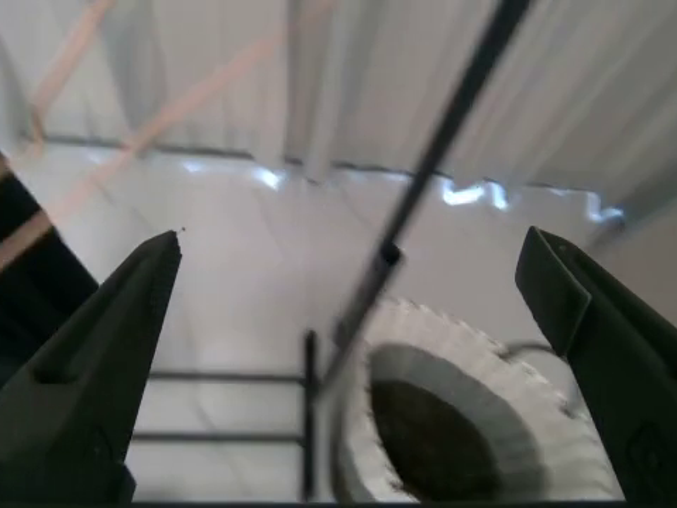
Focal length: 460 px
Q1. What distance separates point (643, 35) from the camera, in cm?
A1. Point (643, 35) sits about 113.3 cm away.

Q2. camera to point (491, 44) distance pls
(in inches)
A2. Looks like 11.7 in.

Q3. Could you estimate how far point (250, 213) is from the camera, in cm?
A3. It's 137.6 cm away.

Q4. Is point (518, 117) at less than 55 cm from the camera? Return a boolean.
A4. False

